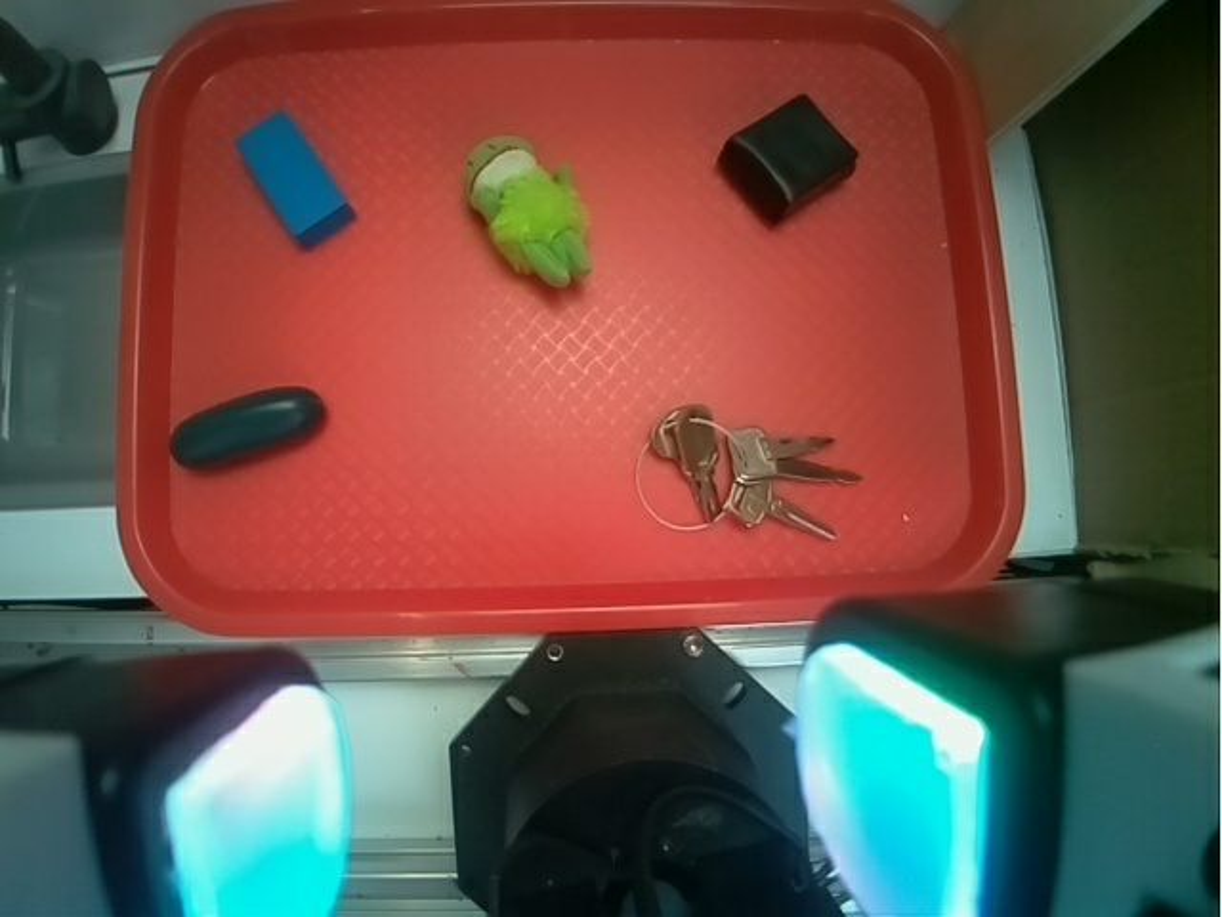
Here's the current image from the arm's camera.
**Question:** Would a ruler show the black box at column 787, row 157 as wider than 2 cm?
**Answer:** Yes

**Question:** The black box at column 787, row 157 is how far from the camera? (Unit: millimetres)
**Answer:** That's 283 mm.

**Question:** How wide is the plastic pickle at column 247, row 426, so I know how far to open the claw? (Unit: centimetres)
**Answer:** It's about 2.6 cm across.

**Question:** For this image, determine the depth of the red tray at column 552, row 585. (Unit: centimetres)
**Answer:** Somewhere near 28.7 cm.

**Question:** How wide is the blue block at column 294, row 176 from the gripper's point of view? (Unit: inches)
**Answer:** About 1.2 in across.

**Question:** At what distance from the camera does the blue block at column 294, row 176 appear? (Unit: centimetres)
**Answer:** 28.0 cm.

